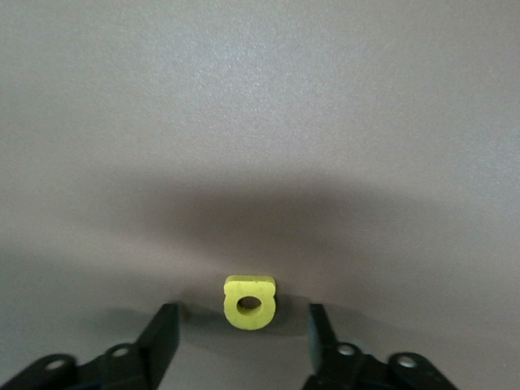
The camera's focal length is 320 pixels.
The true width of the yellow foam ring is 0.9 inches.
